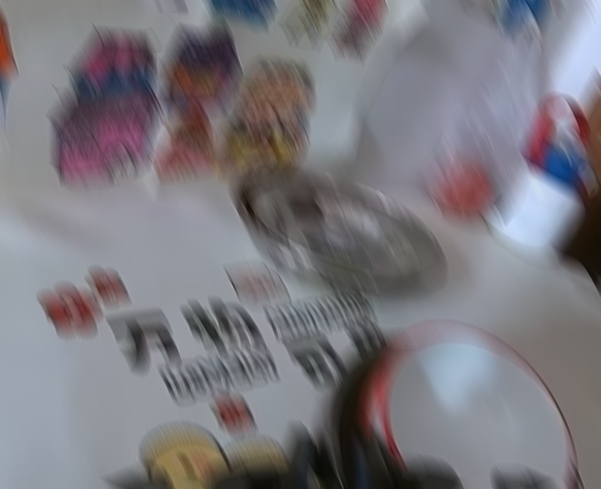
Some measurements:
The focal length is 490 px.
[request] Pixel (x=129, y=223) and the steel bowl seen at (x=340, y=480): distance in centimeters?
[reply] ~26.3 centimeters
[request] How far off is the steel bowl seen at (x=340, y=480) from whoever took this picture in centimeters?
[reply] Roughly 13.5 centimeters from the viewpoint.
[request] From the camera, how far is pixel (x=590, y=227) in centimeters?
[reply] It's 68.4 centimeters away.
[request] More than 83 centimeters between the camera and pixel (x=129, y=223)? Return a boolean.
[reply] false
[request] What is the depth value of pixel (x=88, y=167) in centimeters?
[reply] About 35.3 centimeters from the camera.
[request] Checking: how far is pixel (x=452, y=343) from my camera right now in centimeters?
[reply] Pixel (x=452, y=343) sits about 18.7 centimeters away.
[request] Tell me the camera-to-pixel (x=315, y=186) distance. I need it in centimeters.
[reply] The depth is 44.1 centimeters.
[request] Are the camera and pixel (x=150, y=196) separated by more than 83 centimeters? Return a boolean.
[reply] false
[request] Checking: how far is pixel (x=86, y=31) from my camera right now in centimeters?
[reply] It's 29.0 centimeters away.
